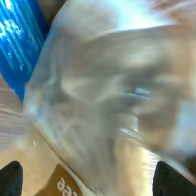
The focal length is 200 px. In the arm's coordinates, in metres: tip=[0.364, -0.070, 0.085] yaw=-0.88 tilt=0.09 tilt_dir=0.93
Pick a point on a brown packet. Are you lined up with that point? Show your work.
Brown packet: pixel (64, 190)
Going straight down, the gripper lands at: (86, 106)
Gap right in the image ≈ -0.015 m
Gap up in the image ≈ -0.048 m
Image right, in the arm's axes = (cos(yaw), sin(yaw)) = (cos(-0.88), sin(-0.88)) = (0.637, -0.771)
Image up, in the arm's axes = (-sin(yaw), cos(yaw)) = (0.771, 0.637)
Move = gap right × image right + gap up × image up = -0.015 × (0.637, -0.771) + (-0.048) × (0.771, 0.637) = (-0.047, -0.019) m
Target = tip + move = (0.364, -0.070) + (-0.047, -0.019) = (0.317, -0.089) m
Length of the move = √((-0.047)² + (-0.019)²) = 0.051 m
Lined up (within 0.02 m)? 0.051 ≥ 0.02, so no
